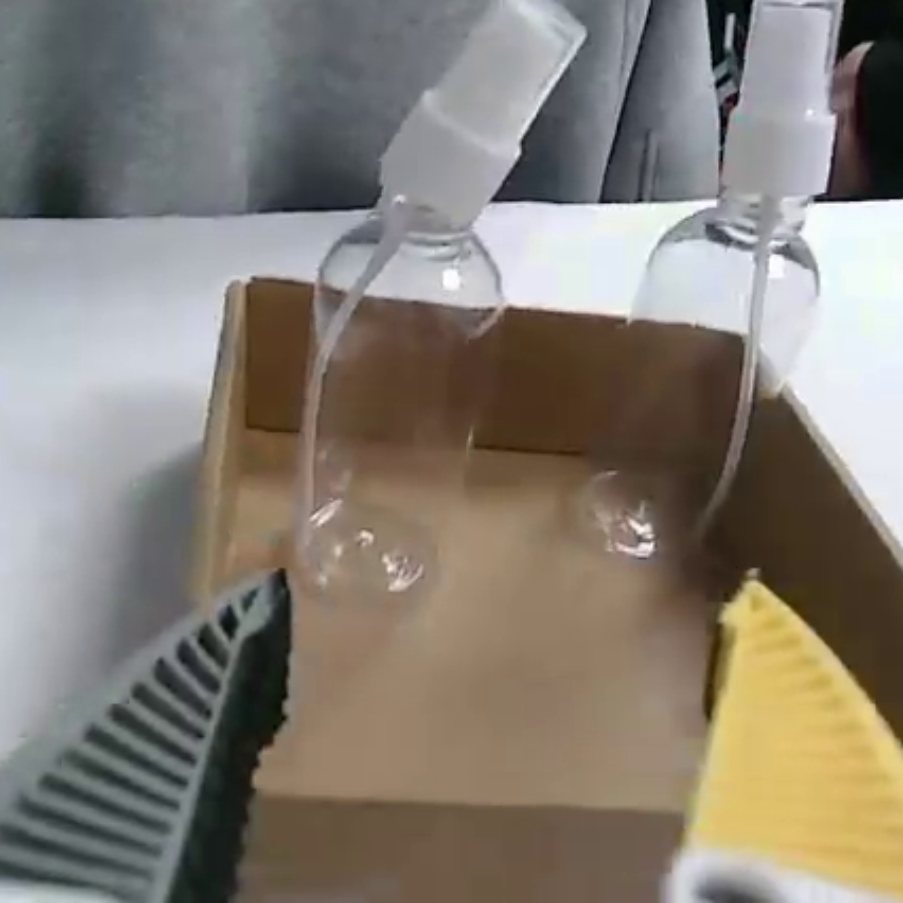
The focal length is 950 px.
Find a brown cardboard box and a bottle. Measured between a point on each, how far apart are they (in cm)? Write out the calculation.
Brown cardboard box: pixel (486, 747), depth ≈ 21.1 cm
Bottle: pixel (732, 270), depth ≈ 20.3 cm
Offset across the image ≈ 11.6 cm
Depth offset = 21.1 − 20.3 = 0.8 cm
Straight-line distance = √(offset across the image² + depth offset²) = √(11.6² + 0.8²) = 11.6 cm
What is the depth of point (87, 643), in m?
0.228
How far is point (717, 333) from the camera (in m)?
0.212
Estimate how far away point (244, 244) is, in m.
0.373
